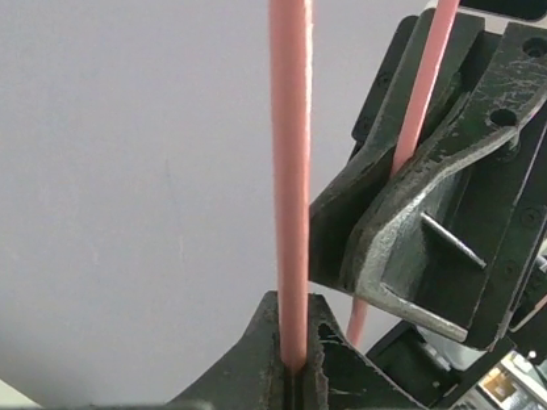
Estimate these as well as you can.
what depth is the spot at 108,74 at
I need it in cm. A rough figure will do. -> Roughly 65 cm from the viewpoint.
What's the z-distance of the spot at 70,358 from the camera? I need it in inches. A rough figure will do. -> 28 in.
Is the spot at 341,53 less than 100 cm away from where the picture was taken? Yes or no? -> Yes.
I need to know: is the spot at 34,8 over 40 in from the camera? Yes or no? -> No.
